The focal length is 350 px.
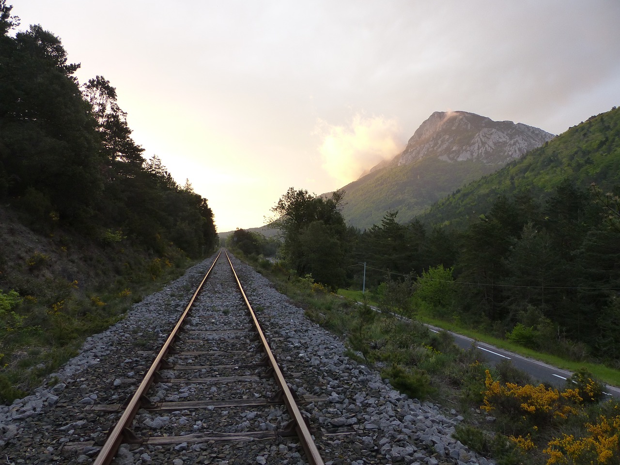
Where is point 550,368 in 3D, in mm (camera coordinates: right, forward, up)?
(10697, 15641, -6043)

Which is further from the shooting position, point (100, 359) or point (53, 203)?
point (53, 203)

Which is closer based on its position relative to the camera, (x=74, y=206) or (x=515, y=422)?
(x=515, y=422)

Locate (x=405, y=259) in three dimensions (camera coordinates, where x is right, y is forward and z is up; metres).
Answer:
(15.36, 56.47, -4.32)

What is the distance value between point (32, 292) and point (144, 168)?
21754 mm

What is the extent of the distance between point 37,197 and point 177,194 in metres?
32.8

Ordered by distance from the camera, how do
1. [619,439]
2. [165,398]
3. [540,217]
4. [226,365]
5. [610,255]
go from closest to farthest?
[619,439]
[165,398]
[226,365]
[610,255]
[540,217]

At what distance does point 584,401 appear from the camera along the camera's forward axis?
581 centimetres

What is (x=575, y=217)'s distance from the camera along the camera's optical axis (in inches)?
1516

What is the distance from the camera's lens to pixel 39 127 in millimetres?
14391

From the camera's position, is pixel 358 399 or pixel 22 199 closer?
pixel 358 399

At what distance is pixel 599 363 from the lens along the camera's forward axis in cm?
2041

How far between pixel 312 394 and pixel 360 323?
5.87 m

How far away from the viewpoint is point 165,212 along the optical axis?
4134cm

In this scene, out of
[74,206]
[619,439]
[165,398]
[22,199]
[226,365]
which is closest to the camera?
[619,439]

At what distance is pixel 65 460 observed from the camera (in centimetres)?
324

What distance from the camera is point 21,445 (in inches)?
136

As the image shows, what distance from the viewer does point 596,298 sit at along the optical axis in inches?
1137

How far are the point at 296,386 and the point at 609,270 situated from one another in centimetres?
3226

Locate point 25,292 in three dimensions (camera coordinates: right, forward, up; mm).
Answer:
(-7998, 9883, -1695)

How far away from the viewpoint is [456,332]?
1018 inches

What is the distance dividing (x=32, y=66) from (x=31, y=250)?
800 cm

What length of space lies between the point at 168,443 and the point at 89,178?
15391mm
